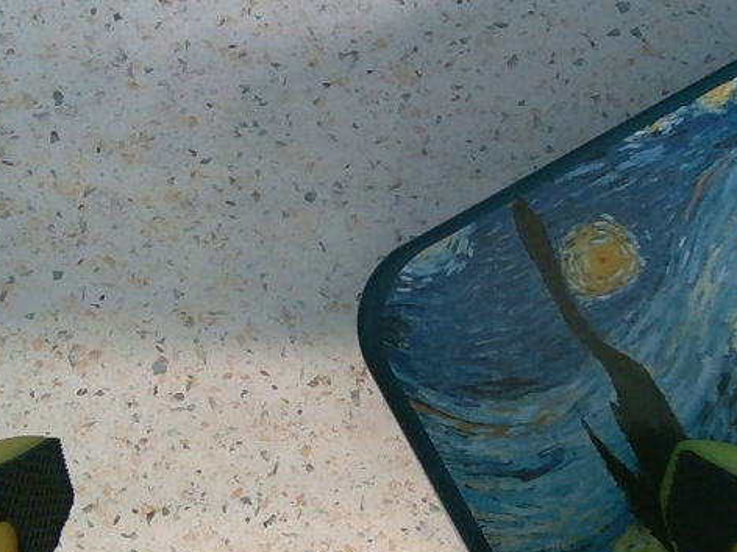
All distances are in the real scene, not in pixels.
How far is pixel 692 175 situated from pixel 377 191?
0.270 ft

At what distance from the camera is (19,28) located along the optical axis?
6.84 inches

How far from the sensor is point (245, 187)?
0.564 ft

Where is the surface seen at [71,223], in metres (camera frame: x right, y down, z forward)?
(-0.085, -0.015, 0.170)

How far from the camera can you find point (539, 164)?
6.89 inches

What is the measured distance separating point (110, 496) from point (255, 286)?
0.069m

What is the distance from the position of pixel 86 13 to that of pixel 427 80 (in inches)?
4.07

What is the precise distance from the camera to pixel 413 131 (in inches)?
6.87

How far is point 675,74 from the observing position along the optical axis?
0.178m

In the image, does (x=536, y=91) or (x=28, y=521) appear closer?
(x=28, y=521)

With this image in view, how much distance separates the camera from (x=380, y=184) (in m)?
0.173

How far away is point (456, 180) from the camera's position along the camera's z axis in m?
0.174

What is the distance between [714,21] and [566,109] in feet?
0.178

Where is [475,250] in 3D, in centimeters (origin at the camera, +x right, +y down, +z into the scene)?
(2.1, -0.5, 11.8)

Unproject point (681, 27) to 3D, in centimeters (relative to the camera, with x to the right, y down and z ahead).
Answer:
(9.4, -7.5, 18.0)

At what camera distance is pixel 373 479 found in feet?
0.546

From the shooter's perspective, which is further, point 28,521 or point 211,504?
point 211,504

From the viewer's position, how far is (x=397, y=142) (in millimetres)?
174

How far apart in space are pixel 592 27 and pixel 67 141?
0.158 m

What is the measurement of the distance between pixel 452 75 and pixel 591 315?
0.304 feet
